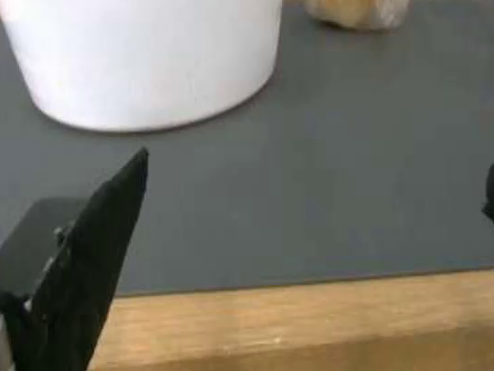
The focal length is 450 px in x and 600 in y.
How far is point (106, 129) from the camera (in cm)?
28.7
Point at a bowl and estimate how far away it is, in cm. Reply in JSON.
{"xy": [136, 11], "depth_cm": 25.0}
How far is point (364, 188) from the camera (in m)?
0.24
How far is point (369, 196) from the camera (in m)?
0.24
